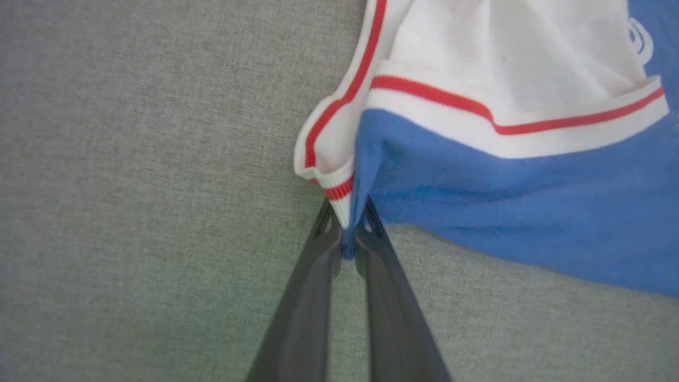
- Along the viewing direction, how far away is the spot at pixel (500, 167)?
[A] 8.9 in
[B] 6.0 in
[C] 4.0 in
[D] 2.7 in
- C
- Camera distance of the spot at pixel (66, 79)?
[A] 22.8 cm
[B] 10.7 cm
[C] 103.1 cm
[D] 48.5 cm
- B
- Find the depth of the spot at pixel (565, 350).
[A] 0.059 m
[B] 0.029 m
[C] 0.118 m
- C
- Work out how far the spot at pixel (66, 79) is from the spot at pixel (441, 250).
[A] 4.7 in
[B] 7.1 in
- B
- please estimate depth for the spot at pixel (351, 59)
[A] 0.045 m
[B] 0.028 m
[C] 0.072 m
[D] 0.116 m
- D
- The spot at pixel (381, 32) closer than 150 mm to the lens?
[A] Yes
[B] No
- A
